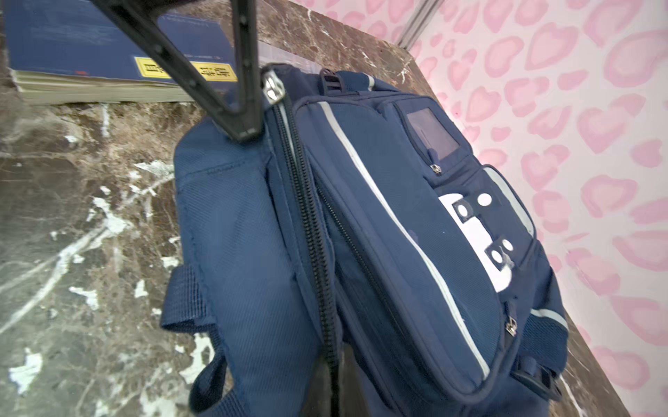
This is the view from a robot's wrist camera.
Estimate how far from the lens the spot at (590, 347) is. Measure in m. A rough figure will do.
Maybe 0.40 m.
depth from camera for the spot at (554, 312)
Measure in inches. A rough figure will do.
The spot at (554, 312) sits about 10 in away.
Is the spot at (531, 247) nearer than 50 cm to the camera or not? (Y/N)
Y.
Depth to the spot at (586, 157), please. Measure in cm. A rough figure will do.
Around 40 cm.
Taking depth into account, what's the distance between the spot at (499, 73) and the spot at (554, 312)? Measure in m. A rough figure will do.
Just about 0.46 m.
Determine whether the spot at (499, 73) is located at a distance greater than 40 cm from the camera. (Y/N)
Y.
